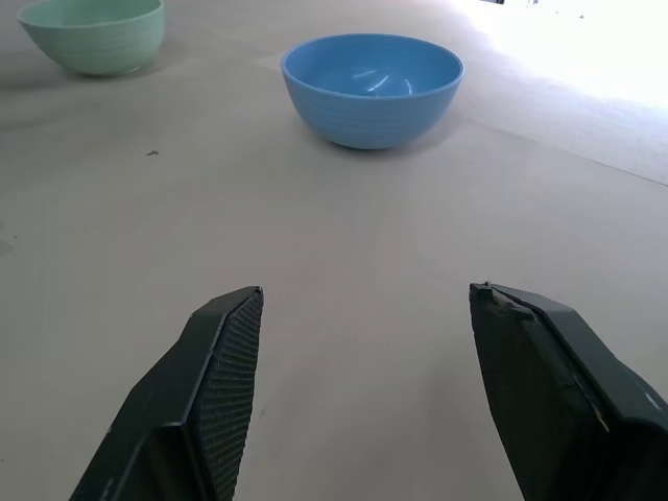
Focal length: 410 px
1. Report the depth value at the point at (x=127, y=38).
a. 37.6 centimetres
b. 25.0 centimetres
a.
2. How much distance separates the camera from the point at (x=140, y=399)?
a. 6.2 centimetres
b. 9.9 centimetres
a.
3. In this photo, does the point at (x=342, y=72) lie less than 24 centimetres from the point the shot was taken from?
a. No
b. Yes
a.
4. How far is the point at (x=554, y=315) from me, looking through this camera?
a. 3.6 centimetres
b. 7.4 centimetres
b.
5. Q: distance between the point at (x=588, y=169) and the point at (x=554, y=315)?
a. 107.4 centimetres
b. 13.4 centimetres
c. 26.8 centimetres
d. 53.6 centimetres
c.
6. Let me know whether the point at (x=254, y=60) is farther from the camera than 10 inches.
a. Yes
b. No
a.
